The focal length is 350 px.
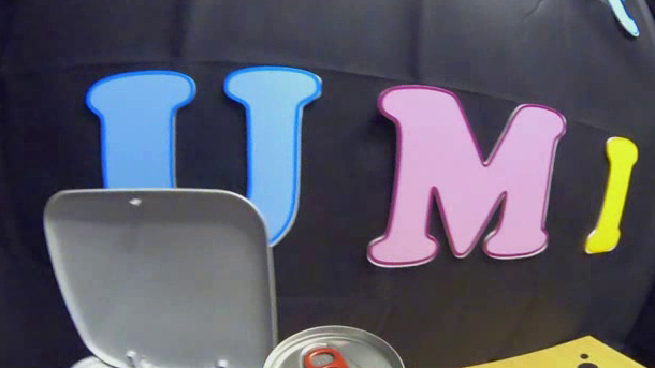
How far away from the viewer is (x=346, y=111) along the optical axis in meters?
0.490

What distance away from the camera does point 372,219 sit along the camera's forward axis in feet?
1.710

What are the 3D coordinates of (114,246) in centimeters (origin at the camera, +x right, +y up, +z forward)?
(-16.8, -5.2, 22.8)

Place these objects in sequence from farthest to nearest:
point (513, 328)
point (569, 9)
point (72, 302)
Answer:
point (513, 328) > point (569, 9) > point (72, 302)

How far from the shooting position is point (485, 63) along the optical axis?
49.2 cm

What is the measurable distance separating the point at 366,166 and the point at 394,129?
7.7 cm

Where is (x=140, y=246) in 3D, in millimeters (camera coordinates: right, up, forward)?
(-144, -51, 232)

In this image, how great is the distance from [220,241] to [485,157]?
446 mm

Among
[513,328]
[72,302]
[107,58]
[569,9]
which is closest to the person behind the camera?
[72,302]

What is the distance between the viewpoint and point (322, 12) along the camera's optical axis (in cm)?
46.0

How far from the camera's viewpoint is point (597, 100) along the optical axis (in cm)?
51.1

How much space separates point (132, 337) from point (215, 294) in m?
0.103

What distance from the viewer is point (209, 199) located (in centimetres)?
23.3

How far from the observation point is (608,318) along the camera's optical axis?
0.620 m

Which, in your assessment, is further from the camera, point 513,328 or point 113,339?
point 513,328

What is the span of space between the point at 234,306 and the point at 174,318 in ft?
0.183

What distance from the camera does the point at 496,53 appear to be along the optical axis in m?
0.491

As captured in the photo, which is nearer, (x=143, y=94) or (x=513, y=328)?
(x=143, y=94)

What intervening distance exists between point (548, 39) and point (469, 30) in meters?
0.175

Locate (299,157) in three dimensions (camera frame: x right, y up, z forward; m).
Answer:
(-0.041, 0.044, 0.492)

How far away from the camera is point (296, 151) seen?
0.488m

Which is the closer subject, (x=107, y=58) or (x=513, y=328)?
(x=107, y=58)

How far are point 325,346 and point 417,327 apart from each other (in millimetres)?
540
